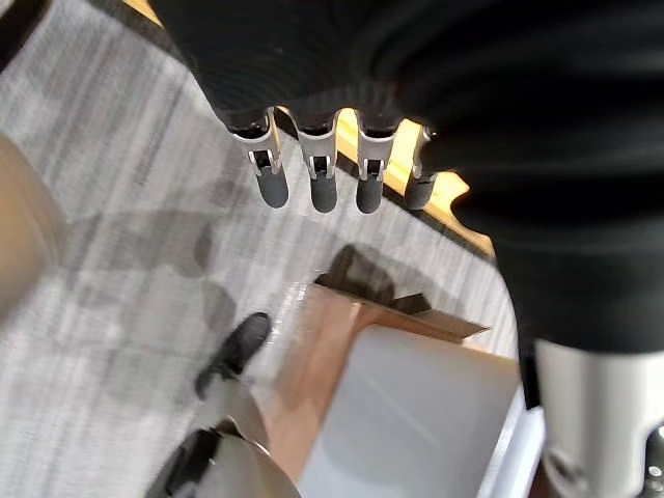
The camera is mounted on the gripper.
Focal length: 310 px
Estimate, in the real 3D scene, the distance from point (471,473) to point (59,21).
The distance of point (471,473) from point (59,21) is about 80.4 cm.
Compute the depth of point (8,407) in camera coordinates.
The depth of point (8,407) is 48.1 cm.
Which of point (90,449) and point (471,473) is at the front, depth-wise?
In the comparison between point (90,449) and point (471,473), the closer to the camera is point (471,473).
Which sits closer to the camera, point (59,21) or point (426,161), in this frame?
Between point (59,21) and point (426,161), the lens is nearest to point (426,161).
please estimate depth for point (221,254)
Looking through the camera, point (221,254) is about 58.8 cm away.
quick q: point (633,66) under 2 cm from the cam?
no
